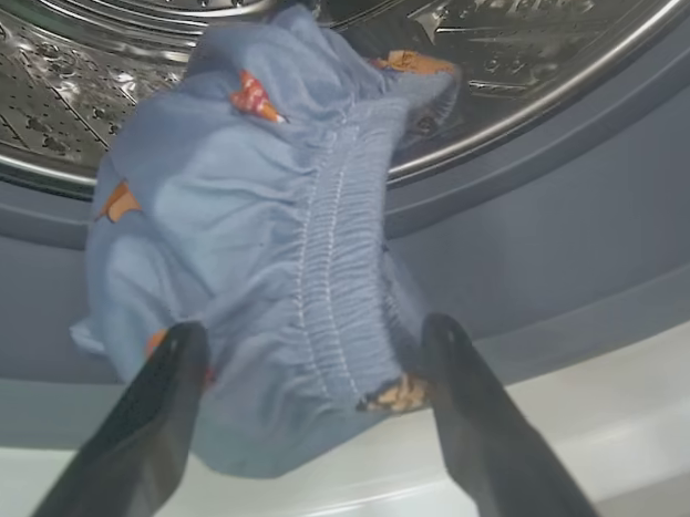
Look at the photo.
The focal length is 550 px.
### Need depth of the bunched blue garment at <275, 228> from the camera.
about 107 mm

### In this image, is the surface at <257, 117> over 68 mm away from the camera? True or false?
true

### i need the depth for the surface at <117, 375>
about 118 mm

### What's the distance between the surface at <610, 146> and the bunched blue garment at <275, 228>?
about 103 mm

### What's the distance to the surface at <610, 146> from the camera position?
about 153 mm

### When you look at this picture and think about how far things are from the camera, which would you say is nearer, the surface at <388, 477> or the surface at <686, 194>?
the surface at <686, 194>

### Next: the surface at <135, 14> or the surface at <610, 445>, which is closer to the camera?
the surface at <610, 445>

